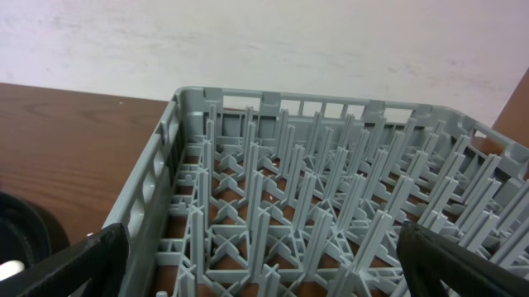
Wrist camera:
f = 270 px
Question: Which side of the fingers is the rack at pixel (331, 172) on, and how far over?
a: right: 0.089m
b: left: 0.089m
Answer: a

Question: how far in front of the tool tip is the rack at pixel (331, 172), along the approach
a: 0.429m
b: 0.232m
c: 1.461m
d: 0.791m
Answer: b

